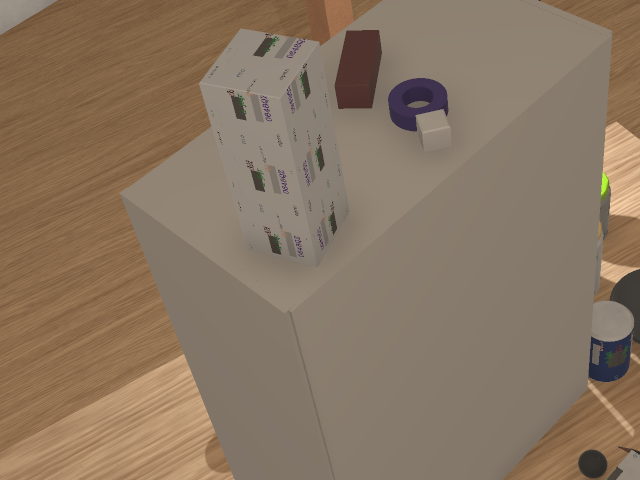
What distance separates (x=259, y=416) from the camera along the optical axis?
1.185 m

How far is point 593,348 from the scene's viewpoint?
1542 mm

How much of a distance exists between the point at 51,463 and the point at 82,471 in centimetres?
5.5

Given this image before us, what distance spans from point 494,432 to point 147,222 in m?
0.597

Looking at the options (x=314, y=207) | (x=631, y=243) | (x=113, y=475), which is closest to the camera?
(x=314, y=207)

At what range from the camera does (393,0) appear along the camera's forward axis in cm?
120.9

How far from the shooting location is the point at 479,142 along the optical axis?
103.5 centimetres

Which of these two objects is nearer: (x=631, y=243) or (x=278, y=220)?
(x=278, y=220)

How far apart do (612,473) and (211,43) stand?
2.516 metres

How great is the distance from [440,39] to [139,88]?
2.504 m

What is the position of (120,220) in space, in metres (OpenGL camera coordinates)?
(-0.582, 0.057, -3.124)

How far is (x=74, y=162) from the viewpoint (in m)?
3.327

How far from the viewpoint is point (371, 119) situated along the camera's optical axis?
1.079 m

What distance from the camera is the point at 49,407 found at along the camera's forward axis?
270.7cm

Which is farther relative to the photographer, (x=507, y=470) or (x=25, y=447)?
(x=25, y=447)

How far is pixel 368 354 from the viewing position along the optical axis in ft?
3.481

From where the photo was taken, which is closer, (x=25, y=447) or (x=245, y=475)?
(x=245, y=475)

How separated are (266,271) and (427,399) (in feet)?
1.100

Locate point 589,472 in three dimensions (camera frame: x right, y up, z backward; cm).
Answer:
(37.0, -31.9, -147.1)

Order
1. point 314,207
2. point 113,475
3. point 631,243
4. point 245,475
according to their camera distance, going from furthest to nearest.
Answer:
point 631,243
point 113,475
point 245,475
point 314,207

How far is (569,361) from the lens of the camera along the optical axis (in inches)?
58.33

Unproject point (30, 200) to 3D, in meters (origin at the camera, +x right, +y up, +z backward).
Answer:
(-0.876, 0.120, -3.239)

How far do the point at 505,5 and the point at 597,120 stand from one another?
0.163m
